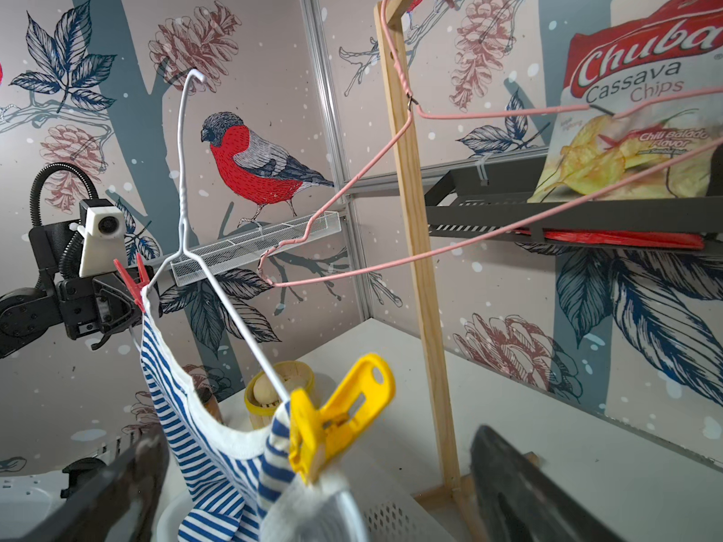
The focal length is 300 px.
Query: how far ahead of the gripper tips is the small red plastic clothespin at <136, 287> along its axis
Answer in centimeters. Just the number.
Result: 20.1
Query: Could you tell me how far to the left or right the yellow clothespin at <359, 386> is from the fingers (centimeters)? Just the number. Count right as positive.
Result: 1.1
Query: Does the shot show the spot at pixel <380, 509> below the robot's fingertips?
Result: yes
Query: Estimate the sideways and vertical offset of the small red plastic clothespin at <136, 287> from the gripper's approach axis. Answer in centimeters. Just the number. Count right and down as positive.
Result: -18.4, 6.5
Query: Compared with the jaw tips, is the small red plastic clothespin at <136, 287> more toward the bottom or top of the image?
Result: top
